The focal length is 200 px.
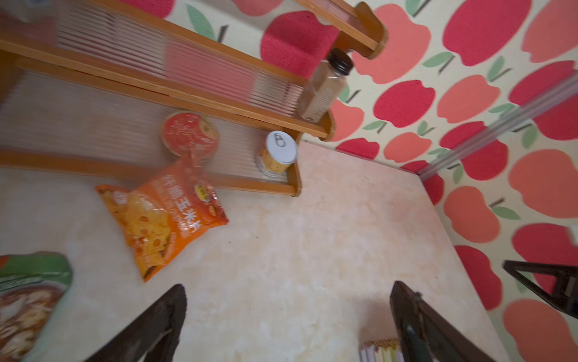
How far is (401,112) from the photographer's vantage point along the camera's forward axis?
59.7cm

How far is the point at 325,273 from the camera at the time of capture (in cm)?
40.0

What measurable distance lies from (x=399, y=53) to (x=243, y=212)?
1.557ft

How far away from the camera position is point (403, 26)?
412 mm

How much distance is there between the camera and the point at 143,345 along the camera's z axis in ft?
0.223

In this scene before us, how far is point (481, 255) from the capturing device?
2.181 ft

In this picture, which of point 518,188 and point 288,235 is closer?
point 288,235

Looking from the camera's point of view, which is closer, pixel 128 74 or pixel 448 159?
pixel 128 74

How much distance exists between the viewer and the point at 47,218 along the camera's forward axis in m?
0.255

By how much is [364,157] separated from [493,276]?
0.522 m

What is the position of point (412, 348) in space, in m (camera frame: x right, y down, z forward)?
(0.051, 0.064, 0.080)

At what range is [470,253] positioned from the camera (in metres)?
0.691

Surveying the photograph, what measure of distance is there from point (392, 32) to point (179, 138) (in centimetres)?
46.6

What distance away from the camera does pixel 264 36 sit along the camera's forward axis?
0.388 meters

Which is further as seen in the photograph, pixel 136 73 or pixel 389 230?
pixel 389 230

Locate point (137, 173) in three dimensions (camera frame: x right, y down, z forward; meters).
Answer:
(-0.225, -0.005, 0.307)

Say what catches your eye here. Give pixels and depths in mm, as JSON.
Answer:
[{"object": "orange snack packet", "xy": [165, 219], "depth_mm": 275}]

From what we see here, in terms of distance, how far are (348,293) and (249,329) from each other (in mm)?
207
